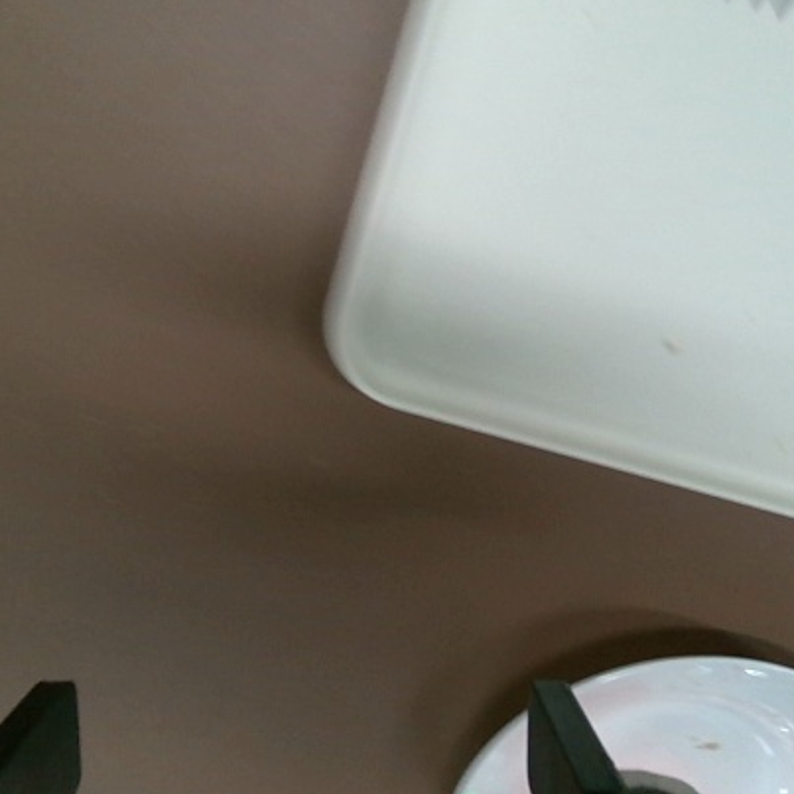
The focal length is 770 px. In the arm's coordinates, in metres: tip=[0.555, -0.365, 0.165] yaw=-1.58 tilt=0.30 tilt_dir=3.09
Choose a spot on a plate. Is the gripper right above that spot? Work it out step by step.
Plate: pixel (769, 743)
Spot straight below the gripper: (332, 400)
Error right in the picture: about 0.213 m
Error up in the picture: about -0.181 m
Picture right, in the arm's axes = (cos(yaw), sin(yaw)) = (cos(-1.58), sin(-1.58)) = (-0.009, -1.000)
Picture up, in the arm's axes = (-sin(yaw), cos(yaw)) = (1.000, -0.009)
Move = error right * picture right + error up * picture up = 0.213 * (-0.009, -1.000) + (-0.181) * (1.000, -0.009) = (-0.183, -0.211) m
New position = tip + move = (0.555, -0.365) + (-0.183, -0.211) = (0.372, -0.576) m
Length of the move = sqrt((-0.183)^2 + (-0.211)^2) = 0.279 m
Lined up (within 0.02 m)? 0.279 >= 0.02, so no
